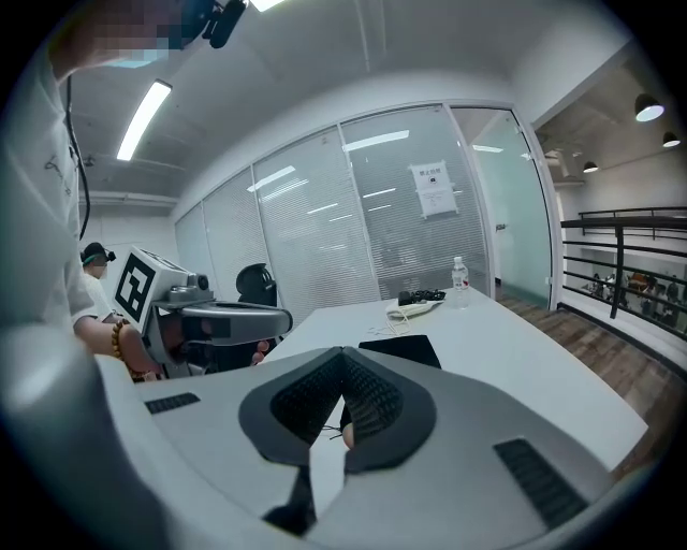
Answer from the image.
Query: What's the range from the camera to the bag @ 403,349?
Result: 0.47 m.
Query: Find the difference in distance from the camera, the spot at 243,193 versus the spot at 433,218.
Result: 0.39 m.
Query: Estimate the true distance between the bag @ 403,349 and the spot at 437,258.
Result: 1.10 m.
